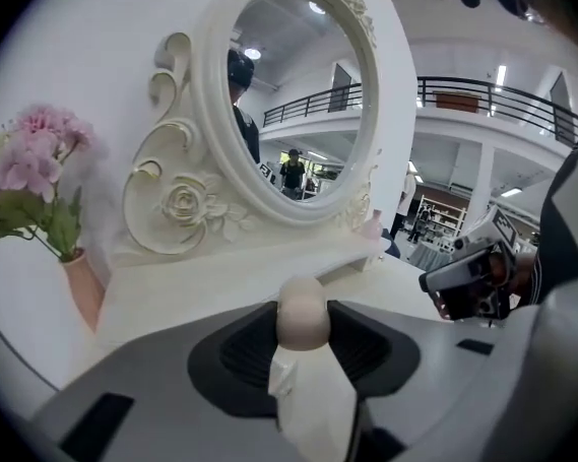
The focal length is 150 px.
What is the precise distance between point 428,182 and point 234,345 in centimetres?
577.7

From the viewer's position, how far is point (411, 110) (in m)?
0.67

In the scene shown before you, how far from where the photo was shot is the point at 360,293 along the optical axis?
35.5cm

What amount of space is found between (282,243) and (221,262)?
14.3 centimetres

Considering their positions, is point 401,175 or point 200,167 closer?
point 200,167

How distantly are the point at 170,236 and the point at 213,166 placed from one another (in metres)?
0.12

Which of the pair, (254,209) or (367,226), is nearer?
(254,209)

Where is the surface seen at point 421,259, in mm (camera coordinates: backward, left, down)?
(-2214, -2383, 531)

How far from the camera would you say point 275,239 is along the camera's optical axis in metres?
0.33

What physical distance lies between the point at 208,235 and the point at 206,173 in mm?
96

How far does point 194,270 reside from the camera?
0.683 feet

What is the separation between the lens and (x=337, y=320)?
83 millimetres

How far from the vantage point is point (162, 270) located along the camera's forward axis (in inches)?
7.40

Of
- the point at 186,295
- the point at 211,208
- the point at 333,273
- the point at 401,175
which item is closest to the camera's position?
the point at 186,295

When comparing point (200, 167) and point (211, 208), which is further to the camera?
point (211, 208)

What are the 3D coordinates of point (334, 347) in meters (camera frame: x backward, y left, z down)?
(-0.083, -0.029, 0.076)

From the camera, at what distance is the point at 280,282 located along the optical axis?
0.727 ft

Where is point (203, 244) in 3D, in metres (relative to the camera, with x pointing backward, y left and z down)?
(-0.231, 0.137, 0.021)

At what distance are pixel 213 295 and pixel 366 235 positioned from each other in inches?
19.88

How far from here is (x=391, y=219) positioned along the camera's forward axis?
1.00m

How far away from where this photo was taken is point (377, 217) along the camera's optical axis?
50.0 cm

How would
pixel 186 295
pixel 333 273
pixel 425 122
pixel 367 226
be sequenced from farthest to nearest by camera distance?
pixel 425 122, pixel 367 226, pixel 333 273, pixel 186 295

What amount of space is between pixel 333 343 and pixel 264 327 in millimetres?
47
